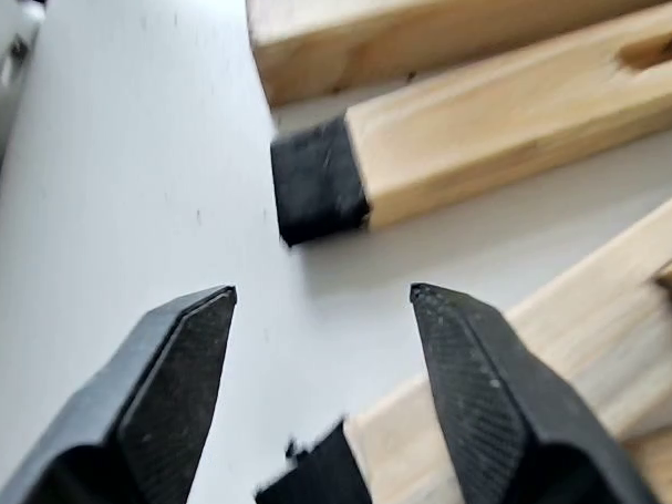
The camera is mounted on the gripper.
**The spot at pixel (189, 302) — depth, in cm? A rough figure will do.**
8 cm

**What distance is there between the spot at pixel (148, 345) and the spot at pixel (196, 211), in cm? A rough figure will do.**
9 cm

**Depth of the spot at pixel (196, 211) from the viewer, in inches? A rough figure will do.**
6 in

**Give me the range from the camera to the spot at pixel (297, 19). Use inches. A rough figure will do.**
5 in

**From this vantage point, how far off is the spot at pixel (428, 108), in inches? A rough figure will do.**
5 in

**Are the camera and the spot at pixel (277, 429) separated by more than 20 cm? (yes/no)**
no

